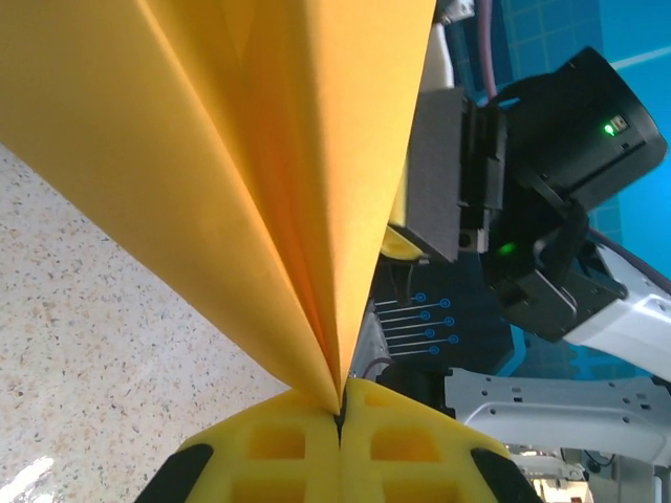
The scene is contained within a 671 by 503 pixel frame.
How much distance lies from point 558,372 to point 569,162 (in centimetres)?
55.0

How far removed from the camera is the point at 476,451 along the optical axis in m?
0.061

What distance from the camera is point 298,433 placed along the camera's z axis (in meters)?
0.069

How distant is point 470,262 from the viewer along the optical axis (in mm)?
668

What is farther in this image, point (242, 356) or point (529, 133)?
point (242, 356)

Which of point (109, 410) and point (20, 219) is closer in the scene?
point (20, 219)

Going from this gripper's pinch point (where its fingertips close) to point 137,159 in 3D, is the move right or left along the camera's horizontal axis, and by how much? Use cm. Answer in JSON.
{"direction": "left", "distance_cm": 2.7}

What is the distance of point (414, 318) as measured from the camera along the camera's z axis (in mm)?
726

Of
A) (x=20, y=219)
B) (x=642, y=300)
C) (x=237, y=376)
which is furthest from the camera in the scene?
(x=237, y=376)

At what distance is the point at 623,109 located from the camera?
189 millimetres

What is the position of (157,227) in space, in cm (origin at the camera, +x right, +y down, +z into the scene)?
(-2.6, -0.3, 5.9)

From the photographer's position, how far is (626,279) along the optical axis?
0.886 feet

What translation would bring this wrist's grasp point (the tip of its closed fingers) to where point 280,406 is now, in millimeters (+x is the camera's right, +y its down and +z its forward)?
(-11, -5, -17)

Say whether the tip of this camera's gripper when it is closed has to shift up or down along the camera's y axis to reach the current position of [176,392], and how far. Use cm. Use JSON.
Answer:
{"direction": "down", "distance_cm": 6.5}

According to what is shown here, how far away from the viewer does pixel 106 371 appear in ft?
0.783

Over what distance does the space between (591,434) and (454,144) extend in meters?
0.352

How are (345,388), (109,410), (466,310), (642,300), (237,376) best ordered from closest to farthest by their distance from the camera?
(345,388) → (109,410) → (642,300) → (237,376) → (466,310)

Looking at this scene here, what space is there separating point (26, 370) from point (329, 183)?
215 millimetres

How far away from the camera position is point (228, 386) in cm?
33.6

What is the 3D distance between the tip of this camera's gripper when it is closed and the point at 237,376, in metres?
0.281

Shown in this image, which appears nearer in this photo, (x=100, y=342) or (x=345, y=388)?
(x=345, y=388)

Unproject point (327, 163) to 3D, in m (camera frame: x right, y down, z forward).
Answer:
(-0.001, -0.014, 0.064)

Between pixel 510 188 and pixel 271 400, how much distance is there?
0.209 metres

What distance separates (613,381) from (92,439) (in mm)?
425

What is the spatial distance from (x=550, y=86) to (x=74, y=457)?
1.024 ft

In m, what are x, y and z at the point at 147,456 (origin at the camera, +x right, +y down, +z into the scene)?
(-0.118, 0.128, 0.252)

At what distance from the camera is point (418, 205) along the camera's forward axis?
4.91 inches
